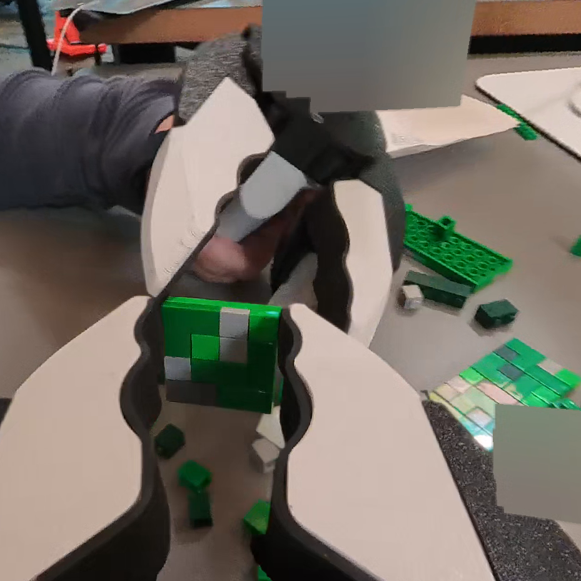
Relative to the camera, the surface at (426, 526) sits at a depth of 0.070m.
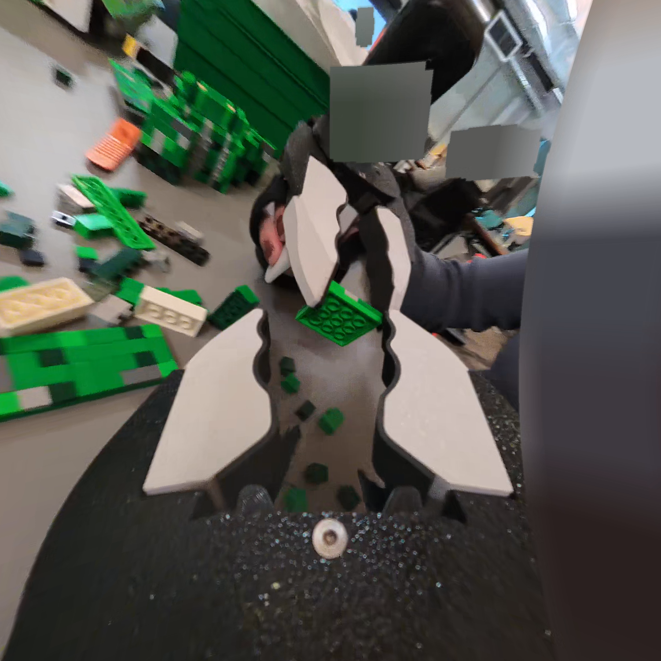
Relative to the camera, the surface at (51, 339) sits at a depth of 0.122m.
